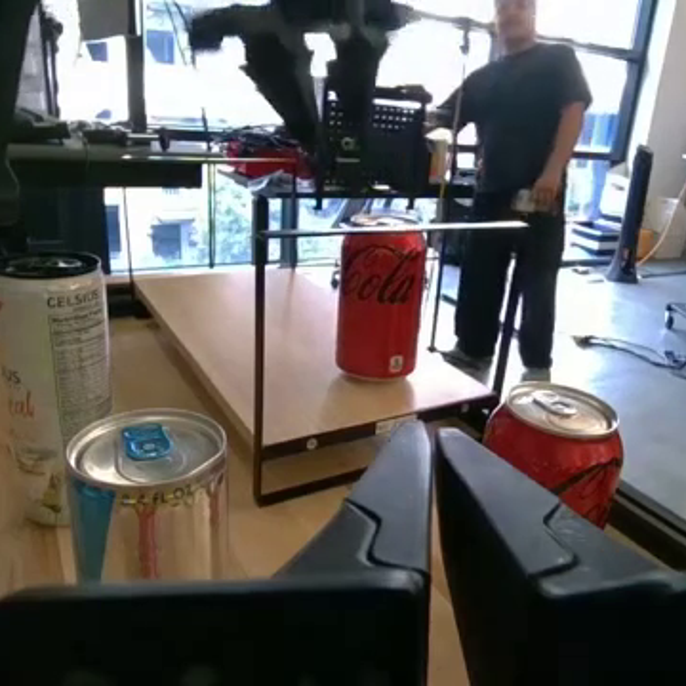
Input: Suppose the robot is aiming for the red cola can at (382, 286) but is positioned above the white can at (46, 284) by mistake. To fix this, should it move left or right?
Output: right
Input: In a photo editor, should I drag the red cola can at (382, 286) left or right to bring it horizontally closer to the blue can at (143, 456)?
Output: left
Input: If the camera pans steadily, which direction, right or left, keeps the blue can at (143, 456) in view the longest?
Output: left
